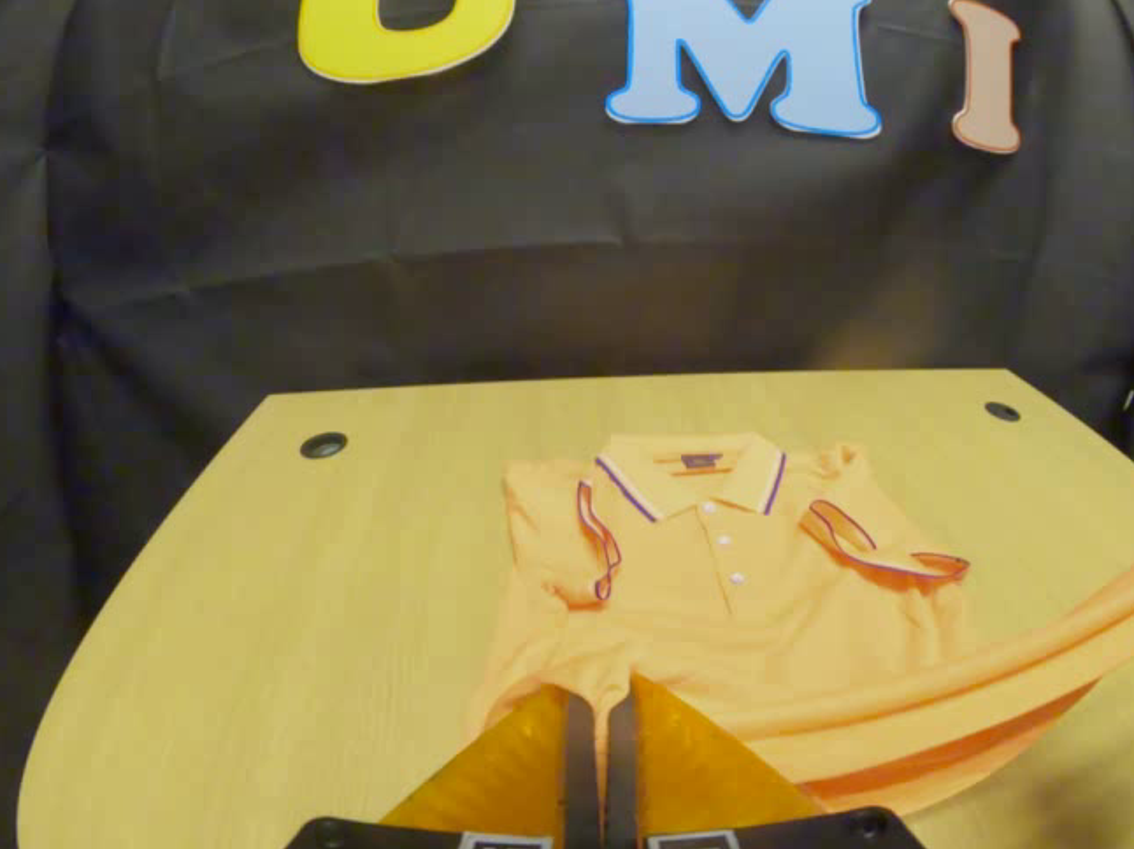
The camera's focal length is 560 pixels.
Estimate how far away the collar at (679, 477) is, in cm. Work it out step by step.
Real size ≈ 16.1 cm
Endpoints: (614, 479), (782, 474)
Size in pixels = √((782 − 614)² + (479 − 474)²) = 168 px
Distance from the camera = focal length × real size / size in pixels = 560 × 16.1 / 168 = 53.7 cm
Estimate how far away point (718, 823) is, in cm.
7.8
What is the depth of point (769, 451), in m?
0.545
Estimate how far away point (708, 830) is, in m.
0.075
